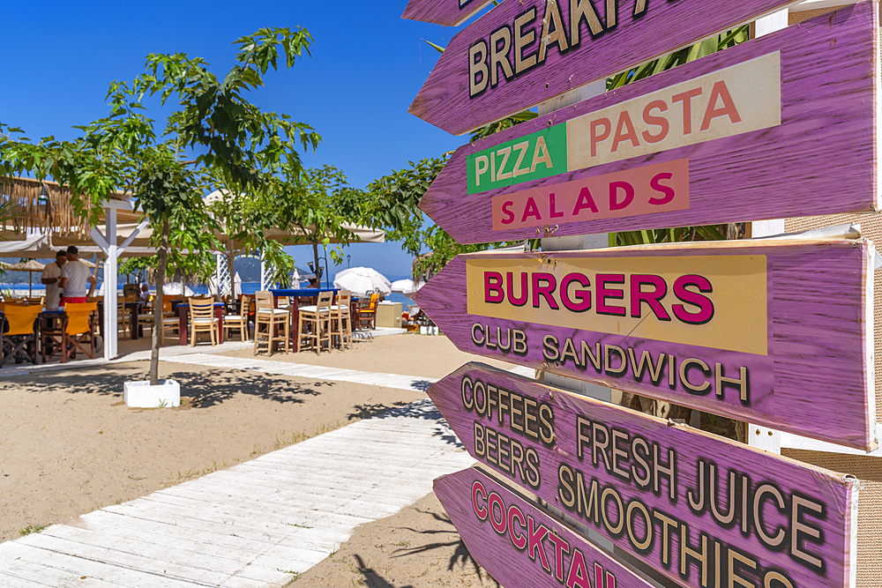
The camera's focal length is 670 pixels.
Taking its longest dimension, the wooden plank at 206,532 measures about 5.1 feet.
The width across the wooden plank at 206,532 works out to 0.3 feet.
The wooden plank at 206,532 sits 13.9 feet from the camera.
